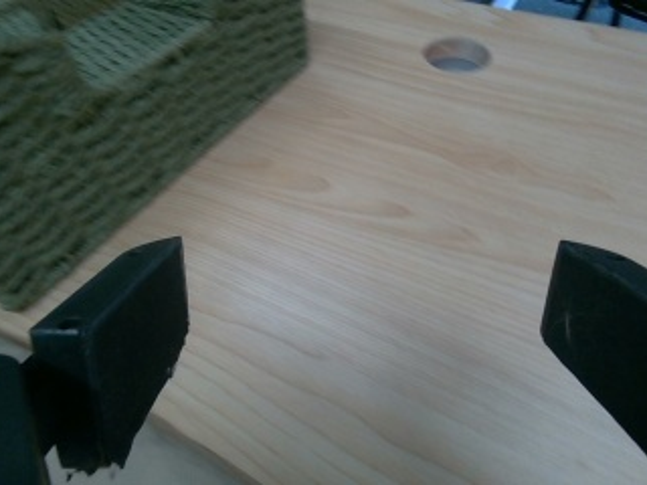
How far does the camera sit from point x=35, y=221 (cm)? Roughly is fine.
It's roughly 20 centimeters from the lens.

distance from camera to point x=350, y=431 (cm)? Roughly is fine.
Roughly 17 centimeters.

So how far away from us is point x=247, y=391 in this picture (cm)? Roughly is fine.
I'd say 19 centimeters.

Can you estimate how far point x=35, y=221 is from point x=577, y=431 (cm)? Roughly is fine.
My estimate is 25 centimeters.

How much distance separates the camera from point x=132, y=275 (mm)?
Somewhere near 72 millimeters.

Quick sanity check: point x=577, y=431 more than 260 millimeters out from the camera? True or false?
False.

